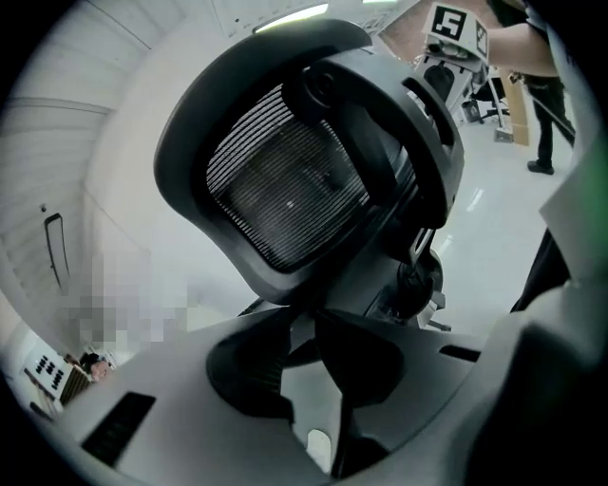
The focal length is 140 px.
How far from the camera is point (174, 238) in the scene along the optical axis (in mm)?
1048

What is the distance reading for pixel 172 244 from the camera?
106.1cm

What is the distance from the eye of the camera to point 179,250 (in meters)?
1.099

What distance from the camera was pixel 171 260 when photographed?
1.118m
